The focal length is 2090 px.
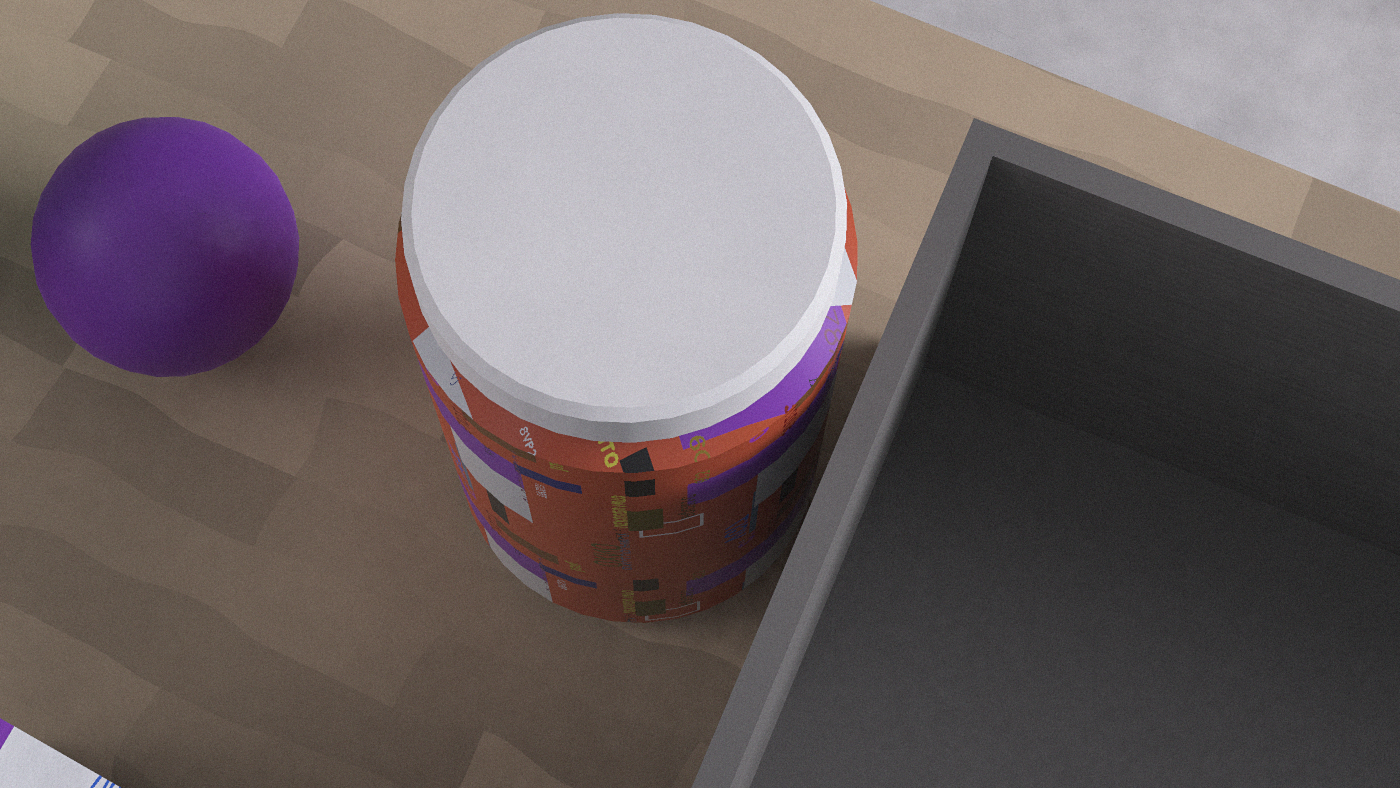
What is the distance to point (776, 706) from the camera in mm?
425

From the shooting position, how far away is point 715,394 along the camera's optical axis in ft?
1.142

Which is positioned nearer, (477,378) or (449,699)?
(477,378)

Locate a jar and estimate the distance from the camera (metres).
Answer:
(629, 307), 0.352 metres

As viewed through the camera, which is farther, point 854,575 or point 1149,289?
point 854,575

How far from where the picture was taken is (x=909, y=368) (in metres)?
0.404

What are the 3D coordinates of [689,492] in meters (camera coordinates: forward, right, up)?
(0.381, -0.002, -0.018)

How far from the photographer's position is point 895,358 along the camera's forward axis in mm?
375

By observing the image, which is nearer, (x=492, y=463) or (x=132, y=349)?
(x=492, y=463)

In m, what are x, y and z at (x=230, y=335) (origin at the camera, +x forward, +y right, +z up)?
(0.466, -0.105, 0.013)

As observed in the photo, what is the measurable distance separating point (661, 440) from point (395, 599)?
0.469 ft

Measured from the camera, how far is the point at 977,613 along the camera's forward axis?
18.90 inches

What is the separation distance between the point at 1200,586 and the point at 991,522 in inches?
1.97

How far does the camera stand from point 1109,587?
0.482 metres

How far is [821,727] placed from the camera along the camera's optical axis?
0.471 m

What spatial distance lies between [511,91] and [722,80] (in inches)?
1.45

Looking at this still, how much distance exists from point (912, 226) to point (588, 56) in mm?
165

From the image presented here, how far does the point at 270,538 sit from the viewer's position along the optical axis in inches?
19.18
